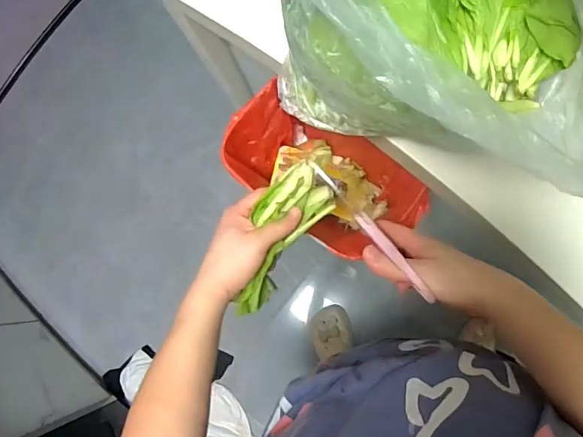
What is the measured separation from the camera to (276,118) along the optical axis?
657 mm

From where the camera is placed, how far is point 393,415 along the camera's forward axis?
1.076 feet

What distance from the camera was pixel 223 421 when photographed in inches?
50.90

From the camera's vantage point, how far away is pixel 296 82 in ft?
1.53

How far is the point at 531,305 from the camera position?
34.9 cm

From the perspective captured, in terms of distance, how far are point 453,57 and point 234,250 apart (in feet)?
0.91

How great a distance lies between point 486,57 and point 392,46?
20.4 centimetres

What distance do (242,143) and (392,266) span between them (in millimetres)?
338

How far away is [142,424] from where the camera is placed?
14.59 inches

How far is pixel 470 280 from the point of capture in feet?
1.24

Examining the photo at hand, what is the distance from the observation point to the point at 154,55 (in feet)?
4.30

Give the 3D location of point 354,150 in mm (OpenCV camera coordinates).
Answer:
(100, -111, 744)

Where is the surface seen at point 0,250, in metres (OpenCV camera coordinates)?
(-1.133, 0.061, 1.535)

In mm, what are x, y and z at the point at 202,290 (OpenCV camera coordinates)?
(-86, 67, 438)

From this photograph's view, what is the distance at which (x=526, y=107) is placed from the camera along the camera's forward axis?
40.0cm
